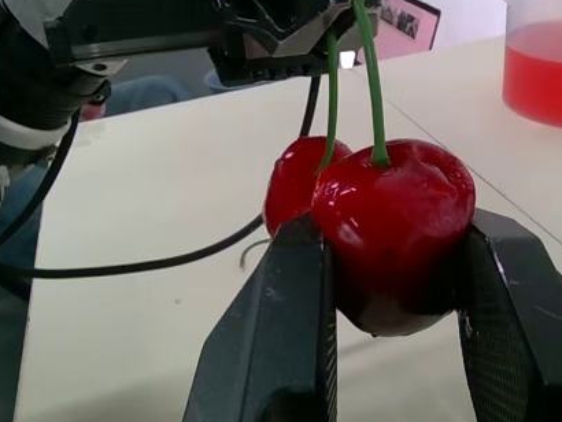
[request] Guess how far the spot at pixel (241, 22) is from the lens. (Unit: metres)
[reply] 0.119 metres
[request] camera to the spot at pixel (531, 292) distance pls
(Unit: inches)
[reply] 2.5 inches
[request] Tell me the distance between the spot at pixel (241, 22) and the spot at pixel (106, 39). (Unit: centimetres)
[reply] 4.5 centimetres
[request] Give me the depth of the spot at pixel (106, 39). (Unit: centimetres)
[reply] 14.4 centimetres
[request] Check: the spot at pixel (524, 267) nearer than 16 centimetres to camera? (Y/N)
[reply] Y
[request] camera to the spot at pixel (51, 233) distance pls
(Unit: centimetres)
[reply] 47.1 centimetres
